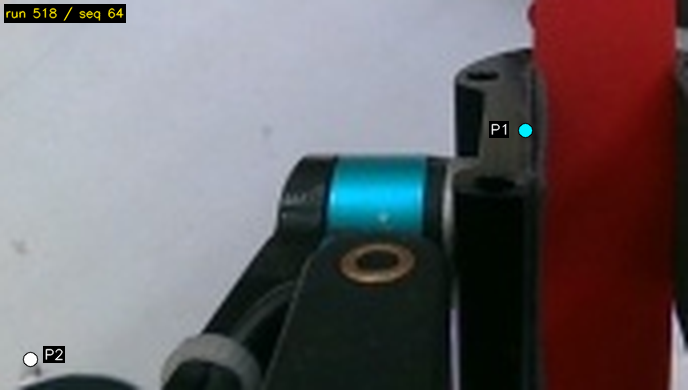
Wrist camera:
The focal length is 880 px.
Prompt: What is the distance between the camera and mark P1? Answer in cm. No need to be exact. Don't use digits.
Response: Eight centimetres

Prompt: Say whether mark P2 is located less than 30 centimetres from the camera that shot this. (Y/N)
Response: Y

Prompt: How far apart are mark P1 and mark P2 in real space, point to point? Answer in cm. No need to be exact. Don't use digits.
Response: Twenty centimetres

